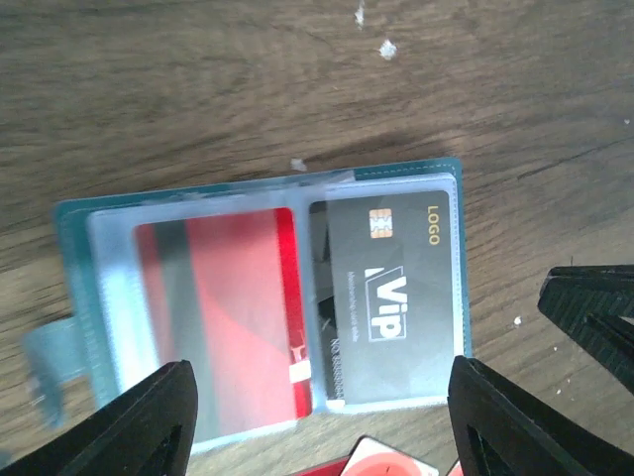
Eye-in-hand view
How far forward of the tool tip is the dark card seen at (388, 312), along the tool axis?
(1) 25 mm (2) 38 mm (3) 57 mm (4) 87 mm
3
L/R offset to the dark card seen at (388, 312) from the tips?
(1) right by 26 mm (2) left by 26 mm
1
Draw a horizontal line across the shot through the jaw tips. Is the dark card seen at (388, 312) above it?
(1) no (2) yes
2
